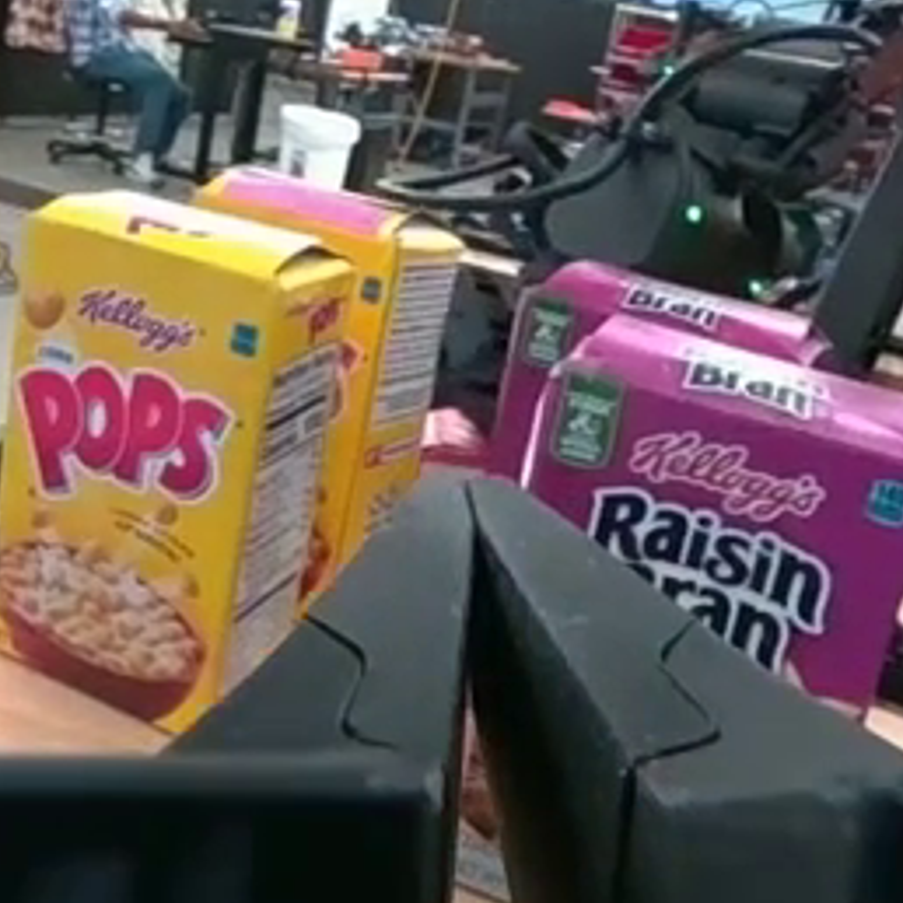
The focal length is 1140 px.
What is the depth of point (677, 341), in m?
0.24
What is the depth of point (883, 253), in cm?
61.5
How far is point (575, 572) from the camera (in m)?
0.08
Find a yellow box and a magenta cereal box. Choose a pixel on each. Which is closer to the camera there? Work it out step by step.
Yellow box: pixel (180, 302), depth ≈ 27.0 cm
Magenta cereal box: pixel (733, 463), depth ≈ 22.5 cm
Compare the depths: 22.5 < 27.0
Answer: magenta cereal box
